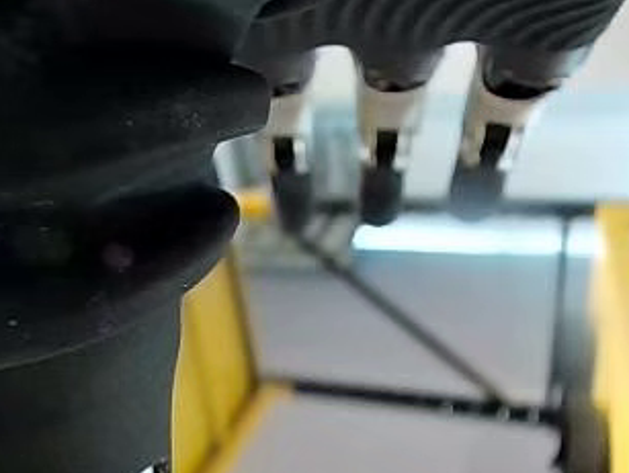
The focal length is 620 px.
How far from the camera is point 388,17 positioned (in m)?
0.10

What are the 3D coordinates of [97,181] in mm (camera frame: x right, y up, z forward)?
(-20, 5, 58)

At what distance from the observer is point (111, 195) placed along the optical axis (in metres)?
0.06

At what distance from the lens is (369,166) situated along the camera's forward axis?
0.577ft

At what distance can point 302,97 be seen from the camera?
0.461 ft

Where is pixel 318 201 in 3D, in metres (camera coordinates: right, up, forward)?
(0.001, 0.010, 0.181)

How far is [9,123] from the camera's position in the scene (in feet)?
0.17

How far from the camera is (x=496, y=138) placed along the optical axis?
0.508ft

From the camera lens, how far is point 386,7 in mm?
94

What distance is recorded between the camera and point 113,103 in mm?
56

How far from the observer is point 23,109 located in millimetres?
52

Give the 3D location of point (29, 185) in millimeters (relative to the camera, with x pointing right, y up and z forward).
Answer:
(-24, 4, 53)
